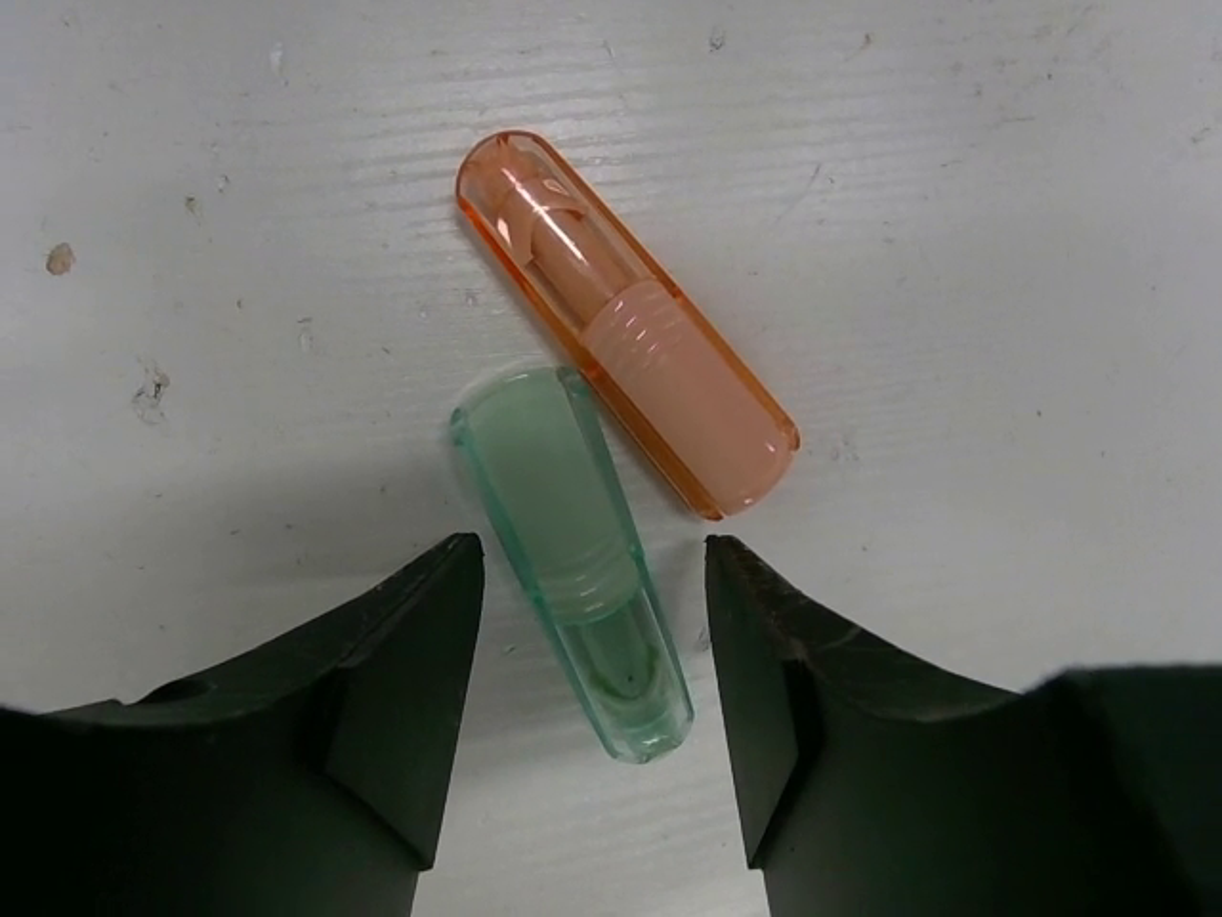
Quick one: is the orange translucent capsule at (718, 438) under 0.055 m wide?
Yep
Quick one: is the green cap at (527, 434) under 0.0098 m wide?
Nope
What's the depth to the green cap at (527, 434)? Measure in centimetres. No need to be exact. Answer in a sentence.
Seen from the camera, the green cap at (527, 434) lies at a depth of 14 cm.
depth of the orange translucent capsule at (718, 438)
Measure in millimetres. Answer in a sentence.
The distance from the camera to the orange translucent capsule at (718, 438) is 144 mm.
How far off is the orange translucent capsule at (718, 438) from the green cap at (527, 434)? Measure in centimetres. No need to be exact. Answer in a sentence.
Measured point to point, the green cap at (527, 434) and the orange translucent capsule at (718, 438) are 4 cm apart.
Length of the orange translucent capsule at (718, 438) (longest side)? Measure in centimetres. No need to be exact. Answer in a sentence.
The span of the orange translucent capsule at (718, 438) along its longest direction is 8 cm.
